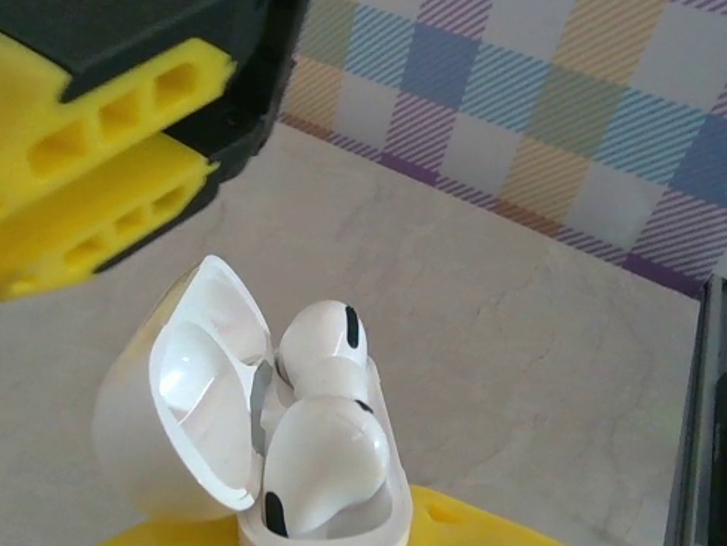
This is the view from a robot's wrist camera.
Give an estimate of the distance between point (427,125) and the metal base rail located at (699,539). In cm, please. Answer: 58.0 cm
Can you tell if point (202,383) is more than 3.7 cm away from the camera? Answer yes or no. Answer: Yes
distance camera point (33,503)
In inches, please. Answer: 11.5 in
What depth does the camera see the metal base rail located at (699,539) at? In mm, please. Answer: 379 mm
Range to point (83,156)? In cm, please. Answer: 9.4 cm
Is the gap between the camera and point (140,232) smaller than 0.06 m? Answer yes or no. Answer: No
